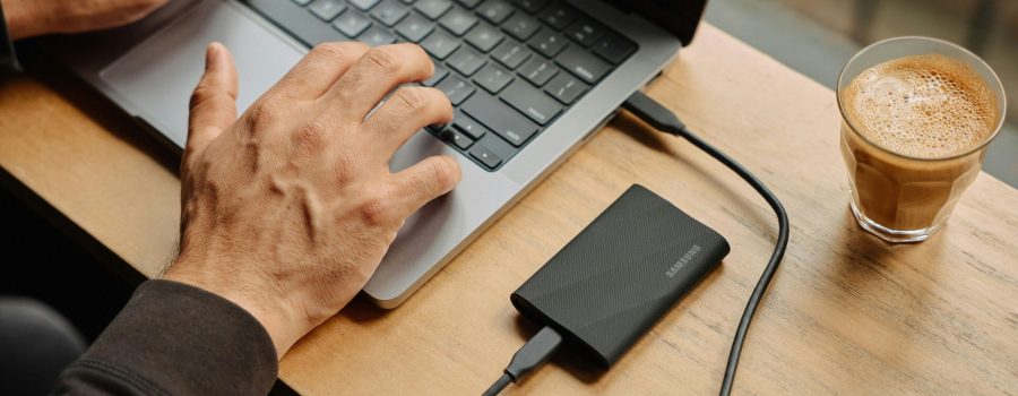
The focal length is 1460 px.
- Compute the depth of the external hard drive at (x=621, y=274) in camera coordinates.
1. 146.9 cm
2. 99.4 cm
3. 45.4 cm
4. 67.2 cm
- 4. 67.2 cm
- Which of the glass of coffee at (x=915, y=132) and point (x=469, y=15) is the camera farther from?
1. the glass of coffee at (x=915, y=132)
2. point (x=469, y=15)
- 2. point (x=469, y=15)
